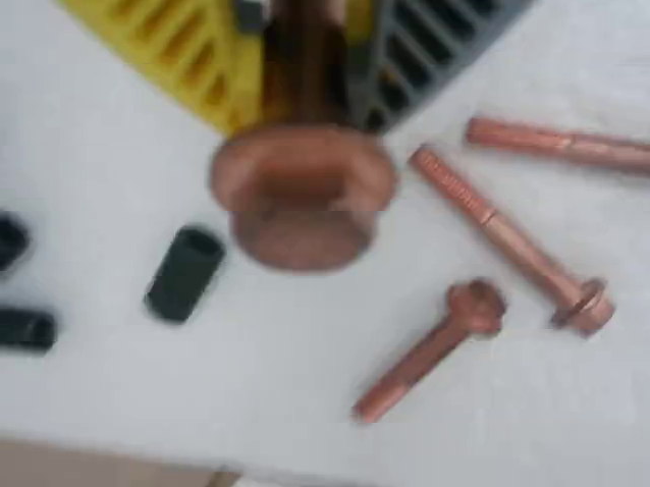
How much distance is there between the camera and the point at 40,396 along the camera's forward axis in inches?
8.83

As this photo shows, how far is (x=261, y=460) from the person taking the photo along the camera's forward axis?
225 millimetres

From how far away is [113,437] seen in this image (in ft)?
0.743

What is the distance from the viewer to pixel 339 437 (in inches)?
8.67

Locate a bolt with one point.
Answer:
(303, 194)

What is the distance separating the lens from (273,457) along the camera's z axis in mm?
224
